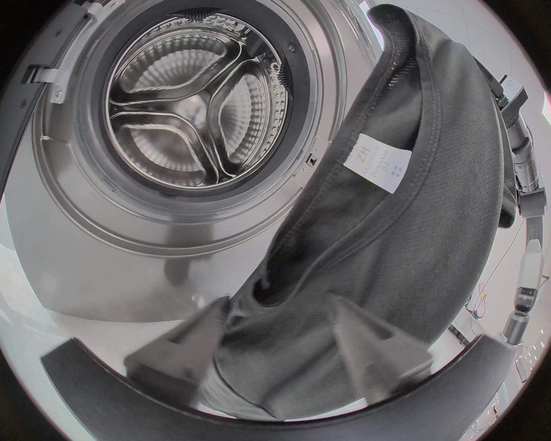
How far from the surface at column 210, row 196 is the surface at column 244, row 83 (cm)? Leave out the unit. 39.1
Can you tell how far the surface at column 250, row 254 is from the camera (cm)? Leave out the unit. 30.2
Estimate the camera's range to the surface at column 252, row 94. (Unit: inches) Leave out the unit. 15.1
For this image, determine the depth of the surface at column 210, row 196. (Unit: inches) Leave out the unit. 9.5
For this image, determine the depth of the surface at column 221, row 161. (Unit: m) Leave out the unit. 0.451
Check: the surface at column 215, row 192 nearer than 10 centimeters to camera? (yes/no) No.
